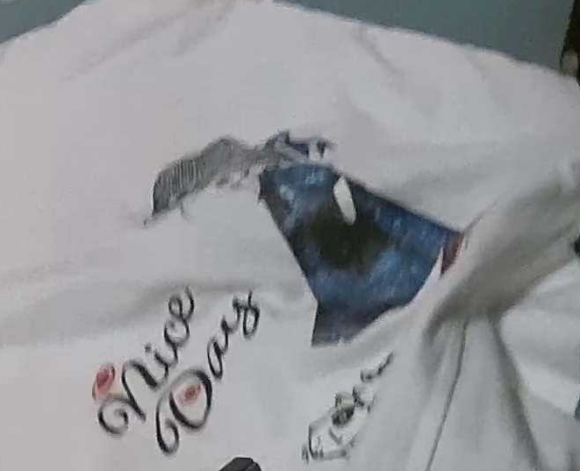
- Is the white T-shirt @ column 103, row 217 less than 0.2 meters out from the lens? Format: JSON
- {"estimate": false}
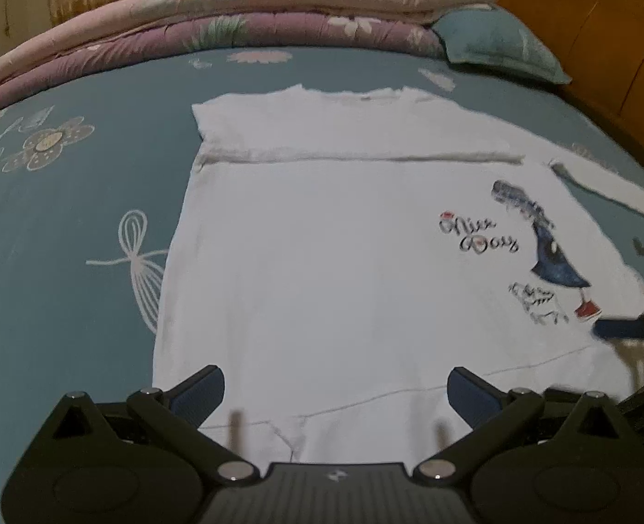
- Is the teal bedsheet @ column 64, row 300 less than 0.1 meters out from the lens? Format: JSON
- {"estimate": false}
